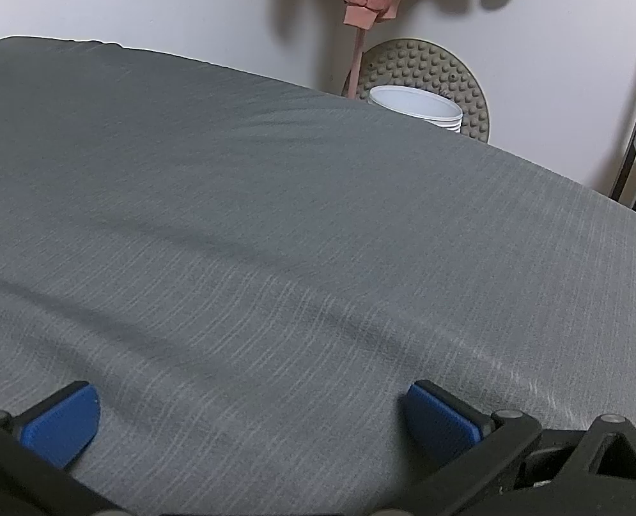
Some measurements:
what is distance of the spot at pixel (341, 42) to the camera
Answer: 150.1 centimeters.
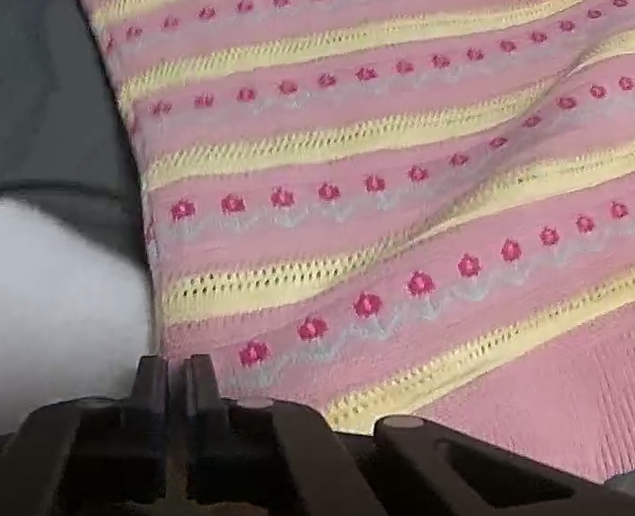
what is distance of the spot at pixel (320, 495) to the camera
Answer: 7.2 centimeters.
